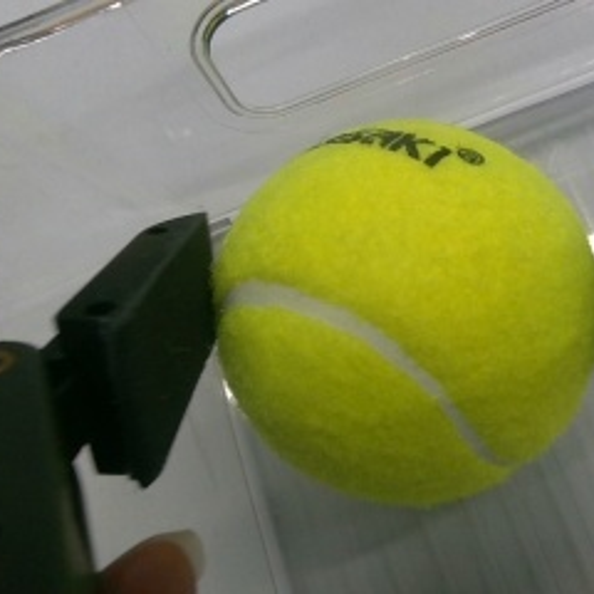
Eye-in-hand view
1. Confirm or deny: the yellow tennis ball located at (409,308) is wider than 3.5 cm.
yes
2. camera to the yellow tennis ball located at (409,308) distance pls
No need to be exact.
0.08 m
